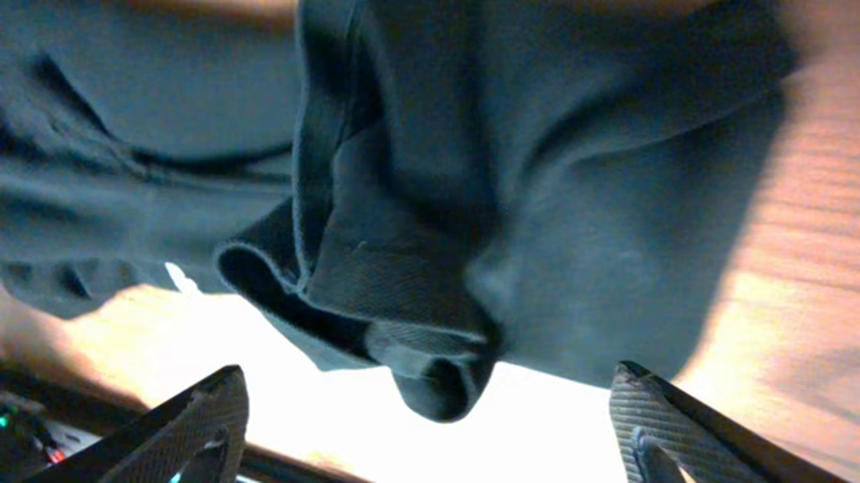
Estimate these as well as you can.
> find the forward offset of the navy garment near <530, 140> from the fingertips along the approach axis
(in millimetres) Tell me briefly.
80mm.
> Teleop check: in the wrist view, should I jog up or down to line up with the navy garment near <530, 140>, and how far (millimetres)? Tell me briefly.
A correction of 40mm up.
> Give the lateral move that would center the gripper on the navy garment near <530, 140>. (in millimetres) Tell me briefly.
Estimate: 36mm to the right.
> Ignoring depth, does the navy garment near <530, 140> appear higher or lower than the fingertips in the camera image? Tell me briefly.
The navy garment near <530, 140> is higher in the camera image.
